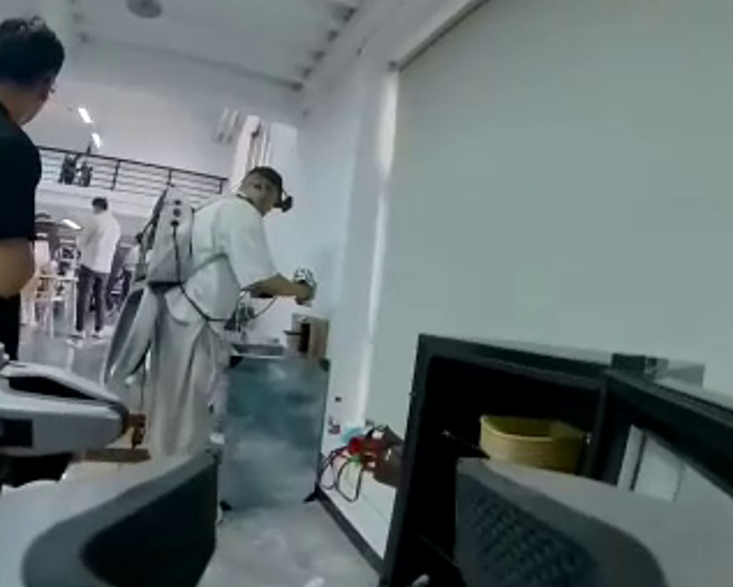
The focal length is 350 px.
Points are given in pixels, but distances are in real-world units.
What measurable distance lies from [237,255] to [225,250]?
0.059 metres

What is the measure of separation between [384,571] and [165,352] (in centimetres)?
113.7

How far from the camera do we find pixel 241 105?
8.076ft

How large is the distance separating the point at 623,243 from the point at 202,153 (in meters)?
7.652

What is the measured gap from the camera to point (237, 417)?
4.946 ft

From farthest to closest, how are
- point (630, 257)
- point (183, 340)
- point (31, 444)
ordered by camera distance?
1. point (183, 340)
2. point (630, 257)
3. point (31, 444)

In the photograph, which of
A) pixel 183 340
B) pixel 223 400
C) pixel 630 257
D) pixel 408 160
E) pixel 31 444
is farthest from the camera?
pixel 408 160

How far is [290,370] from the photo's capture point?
1628 millimetres

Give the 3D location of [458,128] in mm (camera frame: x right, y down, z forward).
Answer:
(410, -715, 1421)

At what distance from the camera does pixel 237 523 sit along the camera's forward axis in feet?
4.539

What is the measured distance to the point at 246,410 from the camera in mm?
1528

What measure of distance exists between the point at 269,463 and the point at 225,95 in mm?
2617

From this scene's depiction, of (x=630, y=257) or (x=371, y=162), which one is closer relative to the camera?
(x=630, y=257)

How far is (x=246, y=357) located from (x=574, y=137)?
1544 mm

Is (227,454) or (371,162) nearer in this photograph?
(227,454)

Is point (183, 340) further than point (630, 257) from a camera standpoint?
Yes

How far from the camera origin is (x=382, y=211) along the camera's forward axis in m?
1.868

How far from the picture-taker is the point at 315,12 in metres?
1.818

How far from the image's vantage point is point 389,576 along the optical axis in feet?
1.858

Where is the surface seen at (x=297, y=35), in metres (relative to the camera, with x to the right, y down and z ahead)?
(-0.440, -1.772, 2.034)

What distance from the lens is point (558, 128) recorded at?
101.2 cm

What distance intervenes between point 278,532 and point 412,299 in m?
1.261

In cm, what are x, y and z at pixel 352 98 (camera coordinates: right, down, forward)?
(-6.6, -116.4, 191.5)
